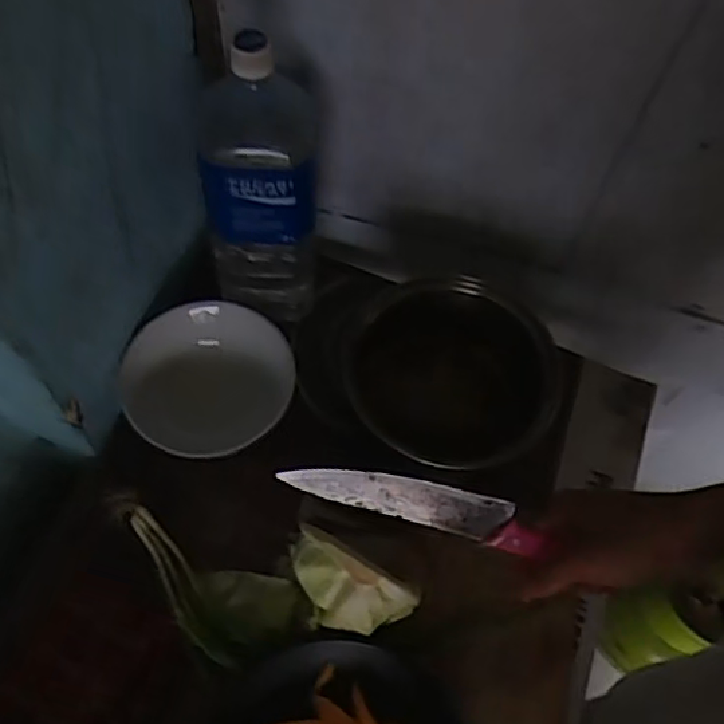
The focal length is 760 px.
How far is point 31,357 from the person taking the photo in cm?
55.7

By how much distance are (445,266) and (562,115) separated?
0.251 m

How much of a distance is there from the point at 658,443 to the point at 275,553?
0.575 m

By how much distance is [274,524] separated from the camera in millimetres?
694

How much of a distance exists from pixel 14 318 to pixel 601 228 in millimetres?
514

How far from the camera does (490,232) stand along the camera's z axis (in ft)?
2.510

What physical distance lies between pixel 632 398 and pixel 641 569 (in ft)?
1.037

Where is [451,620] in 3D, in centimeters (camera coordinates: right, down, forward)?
(7.5, 21.7, 63.8)

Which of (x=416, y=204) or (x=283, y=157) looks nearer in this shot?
(x=283, y=157)

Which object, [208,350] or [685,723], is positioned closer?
[685,723]

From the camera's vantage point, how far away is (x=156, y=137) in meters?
0.654

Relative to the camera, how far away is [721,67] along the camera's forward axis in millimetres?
531

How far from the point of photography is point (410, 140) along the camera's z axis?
0.691 m

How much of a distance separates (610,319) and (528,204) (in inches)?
7.32

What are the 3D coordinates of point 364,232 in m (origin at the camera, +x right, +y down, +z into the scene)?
(0.002, -0.142, 0.834)

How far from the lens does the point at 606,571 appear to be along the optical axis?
0.463m

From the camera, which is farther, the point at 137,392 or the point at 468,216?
the point at 468,216

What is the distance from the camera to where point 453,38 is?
571 mm

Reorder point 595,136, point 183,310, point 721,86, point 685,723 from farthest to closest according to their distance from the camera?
point 183,310 > point 595,136 > point 721,86 > point 685,723

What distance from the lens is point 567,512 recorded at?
1.658 feet

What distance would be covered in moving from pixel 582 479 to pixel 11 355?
20.15 inches

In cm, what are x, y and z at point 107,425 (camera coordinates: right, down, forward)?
(-23.6, 5.9, 70.3)

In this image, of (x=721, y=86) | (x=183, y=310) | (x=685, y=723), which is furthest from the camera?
(x=183, y=310)
